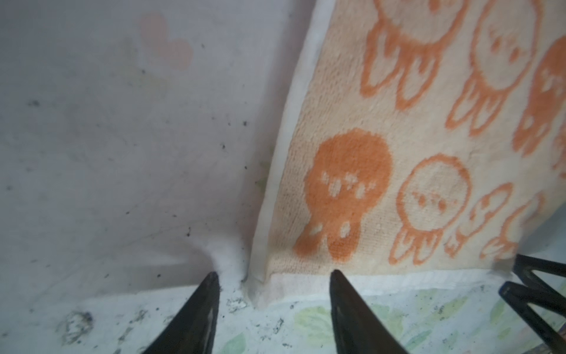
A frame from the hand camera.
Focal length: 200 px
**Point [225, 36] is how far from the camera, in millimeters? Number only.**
67

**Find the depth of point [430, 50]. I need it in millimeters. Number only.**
82

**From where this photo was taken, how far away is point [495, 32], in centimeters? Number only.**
9.0

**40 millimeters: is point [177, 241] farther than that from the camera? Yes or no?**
yes

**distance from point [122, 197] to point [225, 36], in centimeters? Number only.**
6.6

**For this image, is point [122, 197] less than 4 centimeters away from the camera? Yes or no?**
no

